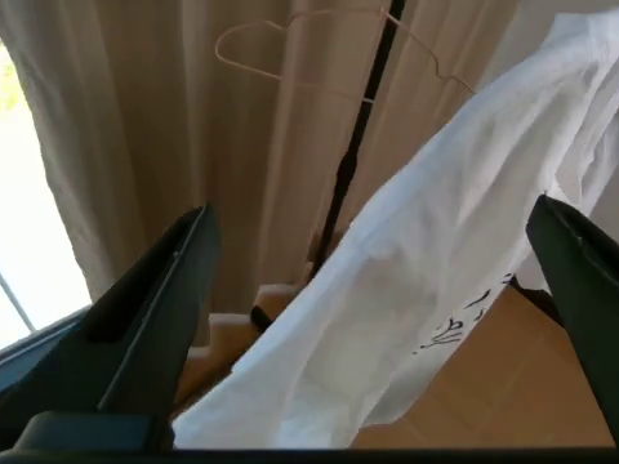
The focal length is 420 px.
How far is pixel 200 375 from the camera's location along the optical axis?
1.315m

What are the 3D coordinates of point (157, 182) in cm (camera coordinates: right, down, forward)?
(-27.5, -9.1, 80.7)

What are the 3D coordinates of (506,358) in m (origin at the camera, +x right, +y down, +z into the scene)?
(0.705, 0.455, 1.453)

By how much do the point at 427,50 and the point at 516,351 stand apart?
109.3 cm

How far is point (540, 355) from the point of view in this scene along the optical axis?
147.9cm

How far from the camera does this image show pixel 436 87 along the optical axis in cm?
122.1

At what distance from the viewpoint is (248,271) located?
1254mm

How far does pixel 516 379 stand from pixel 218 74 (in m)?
1.343

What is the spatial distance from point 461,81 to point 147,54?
1.021 m

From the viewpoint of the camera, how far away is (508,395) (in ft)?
4.447

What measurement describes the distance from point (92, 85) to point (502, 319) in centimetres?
152.1

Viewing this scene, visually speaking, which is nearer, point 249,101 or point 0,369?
point 249,101

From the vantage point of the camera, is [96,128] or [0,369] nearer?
[96,128]

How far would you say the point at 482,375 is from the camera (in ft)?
4.581

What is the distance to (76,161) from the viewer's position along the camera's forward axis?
25.18 inches

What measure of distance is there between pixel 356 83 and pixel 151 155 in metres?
0.481

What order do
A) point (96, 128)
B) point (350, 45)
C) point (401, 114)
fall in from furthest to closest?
1. point (401, 114)
2. point (350, 45)
3. point (96, 128)

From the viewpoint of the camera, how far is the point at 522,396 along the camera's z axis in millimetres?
1357

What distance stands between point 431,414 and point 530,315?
643mm

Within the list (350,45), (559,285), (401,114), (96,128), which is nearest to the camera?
(559,285)

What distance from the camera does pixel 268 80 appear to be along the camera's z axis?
80.1 centimetres

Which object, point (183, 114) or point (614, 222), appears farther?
point (614, 222)

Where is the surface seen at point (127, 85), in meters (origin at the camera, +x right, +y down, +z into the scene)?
(-0.271, -0.220, 0.660)
